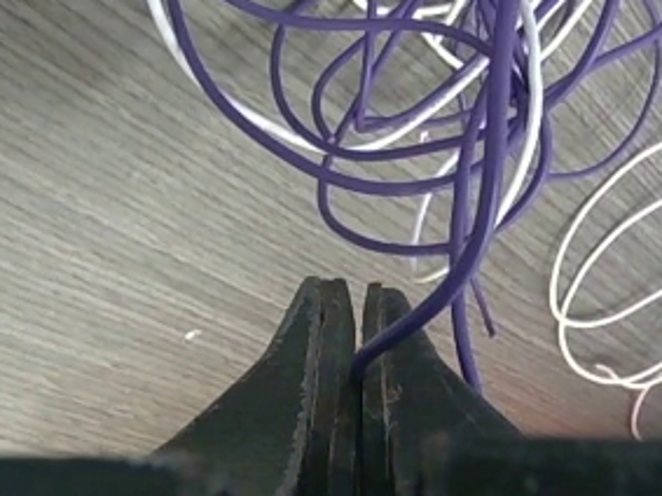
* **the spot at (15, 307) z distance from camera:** 18.7 cm
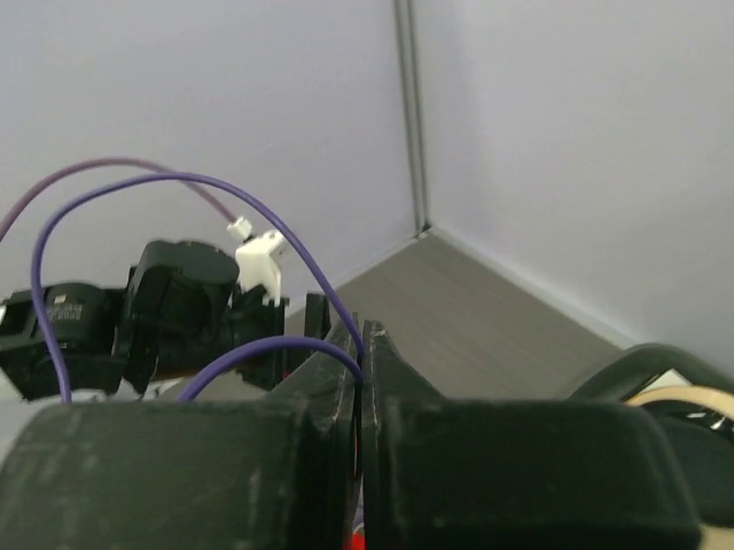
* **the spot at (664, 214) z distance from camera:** 57.1 cm
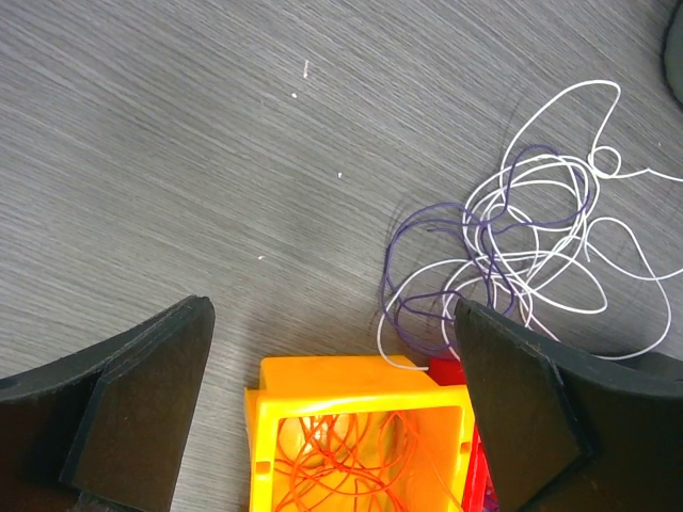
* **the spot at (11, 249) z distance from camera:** 22.5 cm
